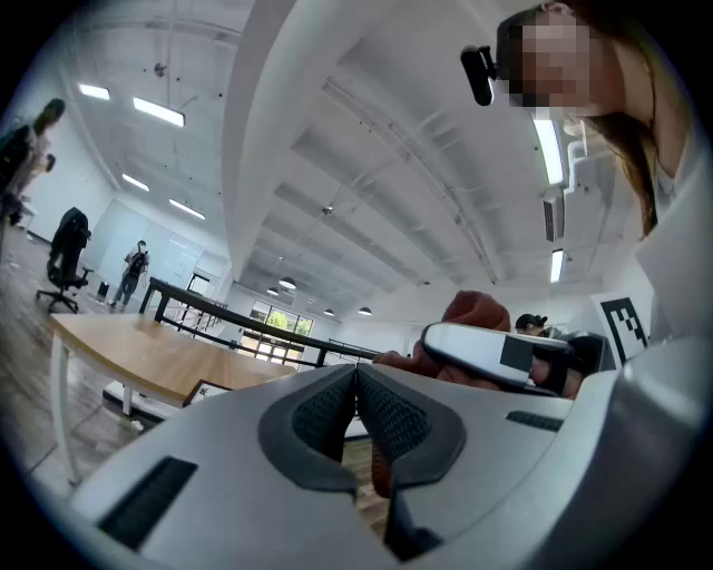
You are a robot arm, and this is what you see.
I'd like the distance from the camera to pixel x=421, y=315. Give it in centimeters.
Around 598.1 cm.
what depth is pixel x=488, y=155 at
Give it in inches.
Around 62.6 in.
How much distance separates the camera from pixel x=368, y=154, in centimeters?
Around 225.6 cm.
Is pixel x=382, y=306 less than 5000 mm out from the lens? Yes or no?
No.
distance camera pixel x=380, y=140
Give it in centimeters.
Around 199.8 cm.
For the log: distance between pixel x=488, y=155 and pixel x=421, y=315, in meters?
Around 5.329 m.
